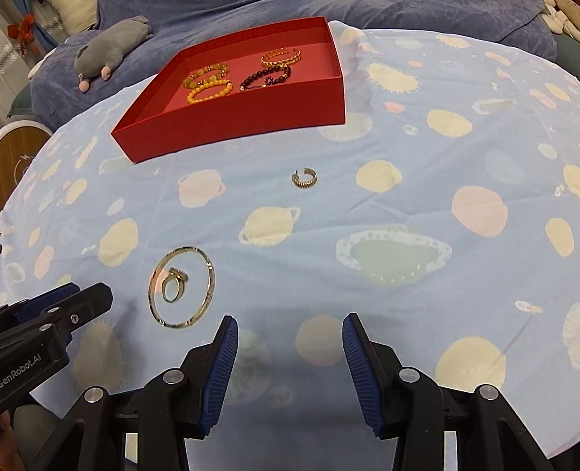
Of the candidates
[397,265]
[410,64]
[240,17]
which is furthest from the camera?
[240,17]

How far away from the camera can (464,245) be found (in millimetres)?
155

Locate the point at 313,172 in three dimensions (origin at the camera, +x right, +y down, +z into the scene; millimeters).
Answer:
(18, -48, 208)

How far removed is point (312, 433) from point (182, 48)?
106.0 centimetres

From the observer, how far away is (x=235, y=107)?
223 millimetres

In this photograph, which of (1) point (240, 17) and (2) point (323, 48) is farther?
(1) point (240, 17)

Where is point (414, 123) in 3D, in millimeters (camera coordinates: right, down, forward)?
(112, -103, 222)

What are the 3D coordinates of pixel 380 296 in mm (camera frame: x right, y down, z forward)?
(52, 34, 151)

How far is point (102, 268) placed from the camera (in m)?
0.21

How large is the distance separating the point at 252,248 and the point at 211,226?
0.137 ft

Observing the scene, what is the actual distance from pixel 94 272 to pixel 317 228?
20.2cm

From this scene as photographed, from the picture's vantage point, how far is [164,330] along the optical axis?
0.17 m

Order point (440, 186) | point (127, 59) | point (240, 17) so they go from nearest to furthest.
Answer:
point (440, 186), point (240, 17), point (127, 59)

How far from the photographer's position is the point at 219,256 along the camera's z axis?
18.8 cm

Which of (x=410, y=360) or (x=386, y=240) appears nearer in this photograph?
(x=410, y=360)

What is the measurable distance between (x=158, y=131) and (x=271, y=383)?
0.806 feet

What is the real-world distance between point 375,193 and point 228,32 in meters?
0.86

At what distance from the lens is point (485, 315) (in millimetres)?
129

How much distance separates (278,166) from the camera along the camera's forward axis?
22.2 centimetres

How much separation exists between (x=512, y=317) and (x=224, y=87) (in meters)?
0.39

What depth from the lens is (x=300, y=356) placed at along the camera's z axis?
142mm

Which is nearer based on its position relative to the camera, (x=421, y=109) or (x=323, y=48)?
(x=421, y=109)

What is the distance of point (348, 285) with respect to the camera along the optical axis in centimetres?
15.9
